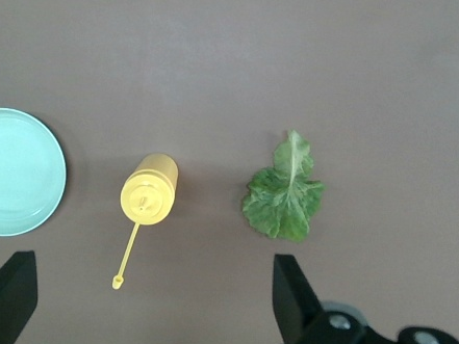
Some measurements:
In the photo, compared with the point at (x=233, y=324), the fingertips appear higher.
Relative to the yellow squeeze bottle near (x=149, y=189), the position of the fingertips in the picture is lower.
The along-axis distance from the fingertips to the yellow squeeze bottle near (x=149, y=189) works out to 293 millimetres.
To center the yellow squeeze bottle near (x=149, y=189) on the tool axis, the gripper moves 28 millimetres to the left and 56 millimetres down.
